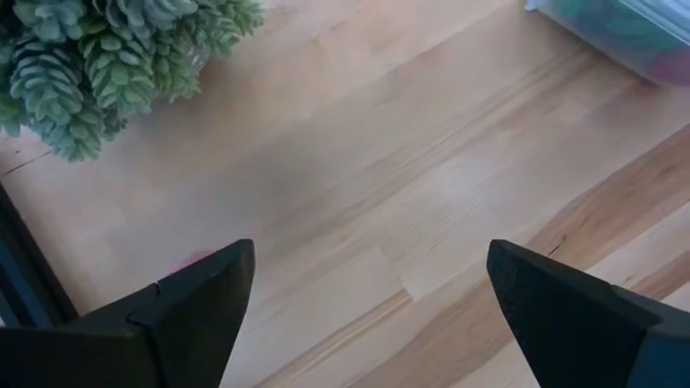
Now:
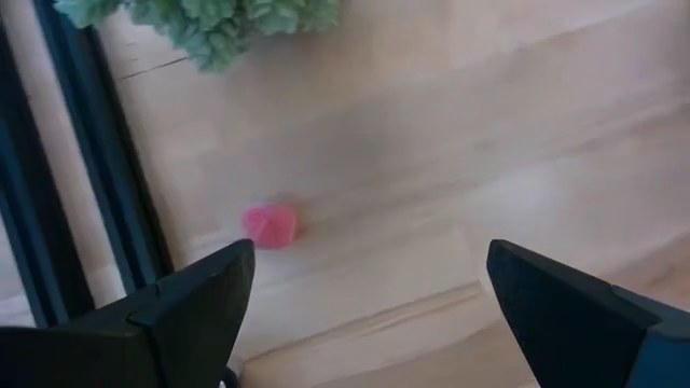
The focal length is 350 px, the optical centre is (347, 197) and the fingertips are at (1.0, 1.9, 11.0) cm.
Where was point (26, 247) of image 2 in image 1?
out of view
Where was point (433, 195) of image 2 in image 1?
[348, 217]
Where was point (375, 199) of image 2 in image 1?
[295, 233]
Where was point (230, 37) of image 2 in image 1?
[92, 125]
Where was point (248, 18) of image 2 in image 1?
[101, 107]
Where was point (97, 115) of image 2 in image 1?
out of view
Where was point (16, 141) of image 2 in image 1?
out of view
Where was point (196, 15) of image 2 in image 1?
[42, 117]
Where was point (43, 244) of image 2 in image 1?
out of view
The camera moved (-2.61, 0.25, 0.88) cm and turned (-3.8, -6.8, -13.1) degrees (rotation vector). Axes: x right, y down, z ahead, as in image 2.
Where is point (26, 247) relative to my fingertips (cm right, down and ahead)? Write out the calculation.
Same point in image 1: out of view, so can't triangulate
Estimated depth ≈ 19.2 cm
Right of the camera ≈ -17.9 cm
Down from the camera ≈ 2.8 cm
Offset = (right, down, depth) - fingertips = (-17.9, 2.8, 19.2) - (1.0, 1.9, 11.0) = (-18.9, 0.9, 8.2) cm
Between the fingers? no
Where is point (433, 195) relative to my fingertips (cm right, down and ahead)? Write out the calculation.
Same point in image 1: (348, 217)
Lens distortion: small
Corrected for the turn = (348, 217) rotated by (3.8, 6.8, 13.1) degrees = (387, 198)
Shift in x = 387 - 433 = -46 px
Pixels from centre = 387 - 347 = 40 px
Depth = (focal length * move right - pixels from centre * move ahead) / shift = (350 * (-2.61) - 40 * 0.88) / (-46) = (-913.5 - 35.2) / (-46) = -948.7 / (-46) = 20.6 cm
Right of the camera = (x - centre x) * depth / focal length = (433 - 347) * 20.6 / 350 = 5.1 cm
Down from the camera = (y - centre y) * depth / focal length = (195 - 197) * 20.6 / 350 = -0.1 cm
Offset = (right, down, depth) - fingertips = (5.1, -0.1, 20.6) - (1.0, 1.9, 11.0) = (4.1, -2.0, 9.6) cm
Between the fingers? no
